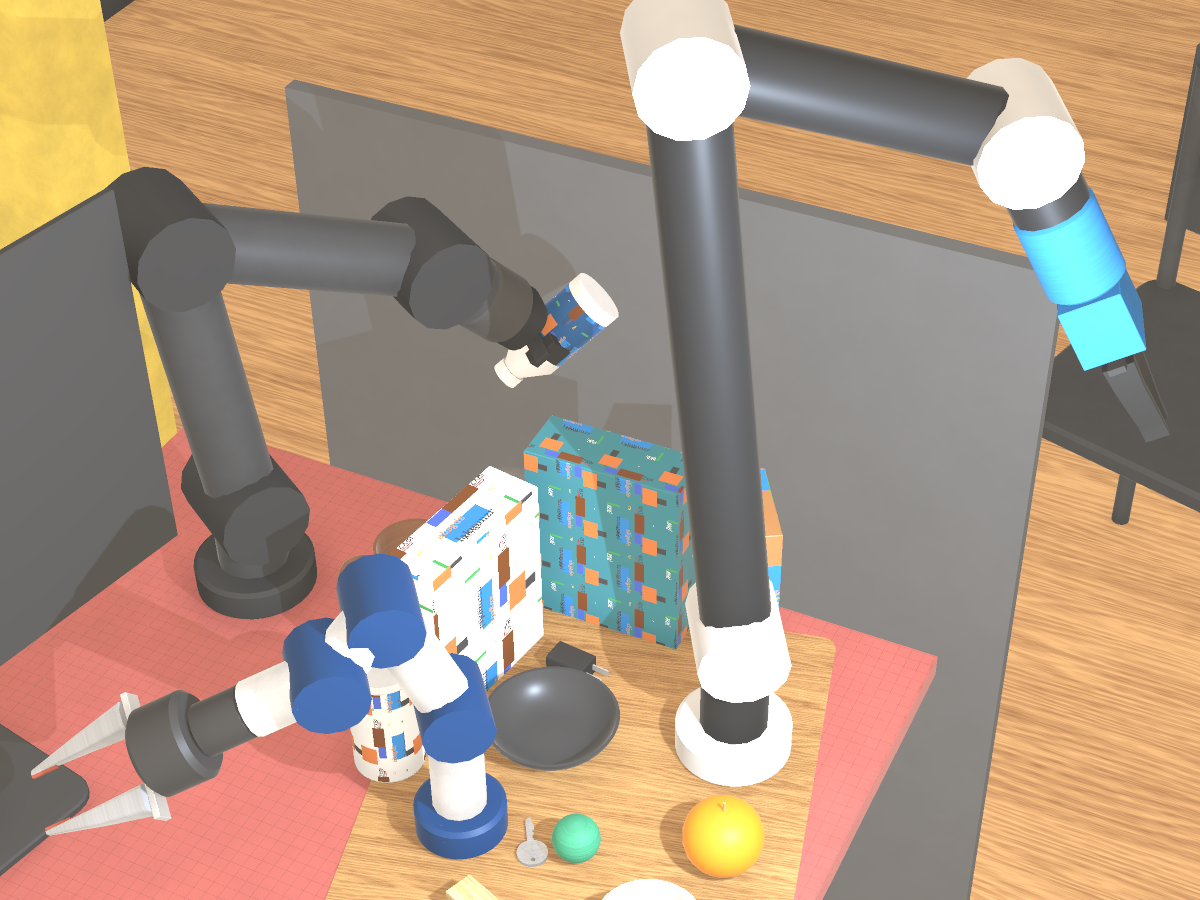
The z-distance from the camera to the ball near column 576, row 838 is 5.9 feet.
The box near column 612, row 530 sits 6.5 feet from the camera.
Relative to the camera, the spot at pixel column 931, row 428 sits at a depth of 7.3 feet.
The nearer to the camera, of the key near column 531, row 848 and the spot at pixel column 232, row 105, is the key near column 531, row 848.
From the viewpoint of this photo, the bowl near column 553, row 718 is 6.4 feet away.
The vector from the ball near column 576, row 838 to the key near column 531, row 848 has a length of 0.2 feet.
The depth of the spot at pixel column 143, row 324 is 9.8 feet.
